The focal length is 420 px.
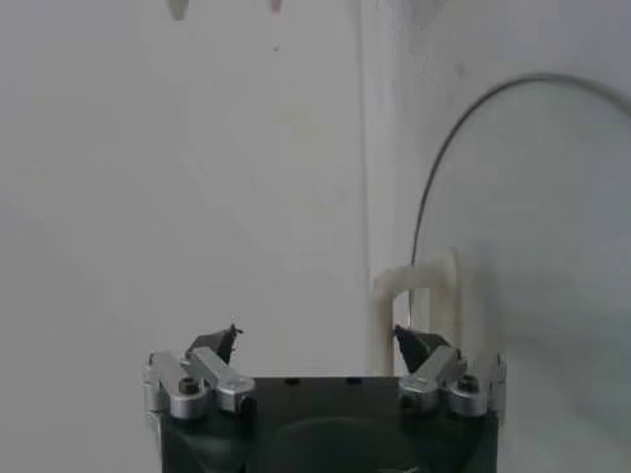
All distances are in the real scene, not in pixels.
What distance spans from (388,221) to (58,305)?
0.440m

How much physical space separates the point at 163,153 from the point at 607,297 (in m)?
0.545

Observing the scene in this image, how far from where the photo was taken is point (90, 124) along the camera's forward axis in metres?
0.572

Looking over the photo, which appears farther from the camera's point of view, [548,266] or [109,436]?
[109,436]

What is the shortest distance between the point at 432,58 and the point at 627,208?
22.1 cm

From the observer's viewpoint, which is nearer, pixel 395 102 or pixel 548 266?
pixel 548 266

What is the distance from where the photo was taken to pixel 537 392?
0.207 meters

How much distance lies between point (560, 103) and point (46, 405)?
0.628 m

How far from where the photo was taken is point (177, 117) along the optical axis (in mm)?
591

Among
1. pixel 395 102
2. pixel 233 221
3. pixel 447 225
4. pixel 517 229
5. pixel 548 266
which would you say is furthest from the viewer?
pixel 233 221

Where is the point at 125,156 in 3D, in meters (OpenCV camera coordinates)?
(-0.265, -0.112, 0.574)

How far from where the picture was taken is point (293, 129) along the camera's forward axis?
61.3 cm

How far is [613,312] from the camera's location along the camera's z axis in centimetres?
16.6

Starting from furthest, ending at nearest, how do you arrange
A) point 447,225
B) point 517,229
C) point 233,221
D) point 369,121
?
point 233,221 → point 369,121 → point 447,225 → point 517,229

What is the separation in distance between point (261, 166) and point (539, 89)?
0.433 meters

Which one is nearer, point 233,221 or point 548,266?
point 548,266

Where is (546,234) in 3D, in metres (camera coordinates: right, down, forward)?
(0.109, -0.001, 0.205)

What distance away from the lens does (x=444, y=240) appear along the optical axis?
1.049 ft

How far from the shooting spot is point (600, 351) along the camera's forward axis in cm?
17.2

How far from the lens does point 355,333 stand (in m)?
0.587

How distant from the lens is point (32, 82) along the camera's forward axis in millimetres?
567

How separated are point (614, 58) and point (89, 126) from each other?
59.7 centimetres

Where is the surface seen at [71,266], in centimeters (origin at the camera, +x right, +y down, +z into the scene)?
(-32.8, 4.0, 54.7)
